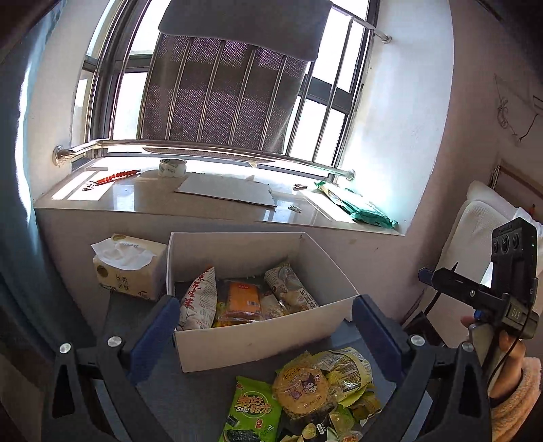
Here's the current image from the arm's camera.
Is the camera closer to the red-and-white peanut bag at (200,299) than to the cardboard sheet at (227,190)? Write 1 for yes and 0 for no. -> 1
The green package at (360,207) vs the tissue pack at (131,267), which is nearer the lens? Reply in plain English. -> Of the green package at (360,207) and the tissue pack at (131,267), the one in front from the camera's view is the tissue pack.
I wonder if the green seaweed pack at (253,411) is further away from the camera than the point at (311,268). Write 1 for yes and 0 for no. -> 0
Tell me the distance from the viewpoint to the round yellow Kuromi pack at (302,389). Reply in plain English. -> In this image, the depth of the round yellow Kuromi pack at (302,389) is roughly 230 mm.
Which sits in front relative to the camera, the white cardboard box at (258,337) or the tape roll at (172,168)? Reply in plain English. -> Of the two, the white cardboard box at (258,337) and the tape roll at (172,168), the one nearest the camera is the white cardboard box.
